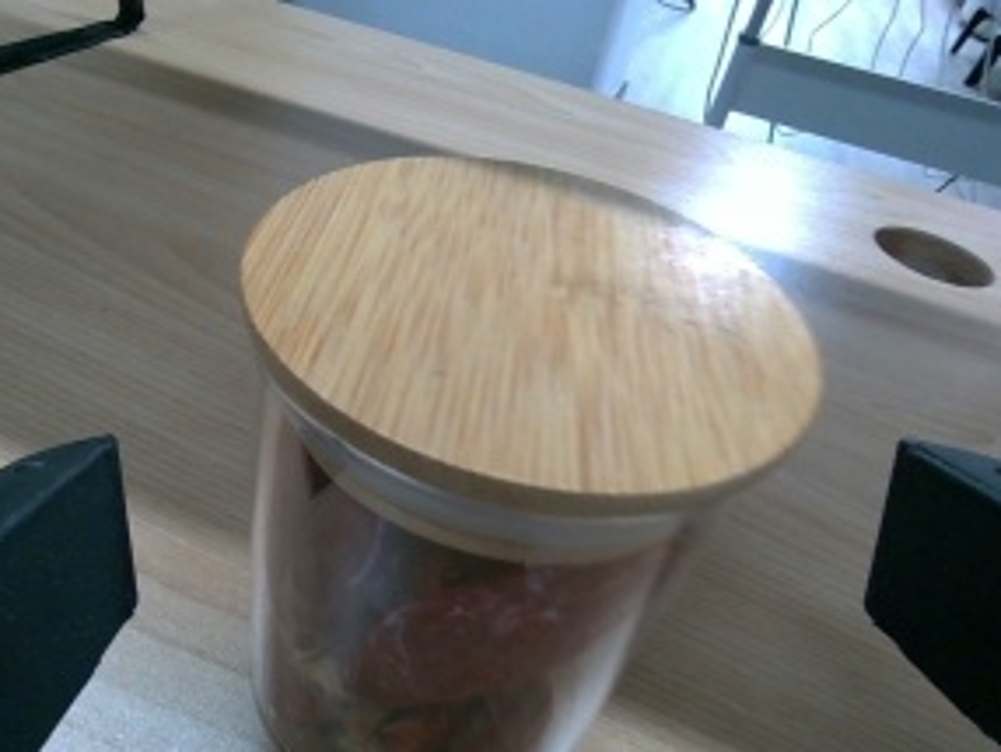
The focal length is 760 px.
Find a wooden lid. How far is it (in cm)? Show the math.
Position in the image: (519, 334)
Endpoints: (247, 259), (809, 420)
Size in the image = √((809 - 247)² + (420 - 259)²) = 585 px
Physical size ≈ 6.6 cm
Depth = focal length · physical size / size in the image = 760 · 6.6 / 585 = 8.6 cm
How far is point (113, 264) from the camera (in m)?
0.225
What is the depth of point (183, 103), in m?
0.318
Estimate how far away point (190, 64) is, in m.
0.350
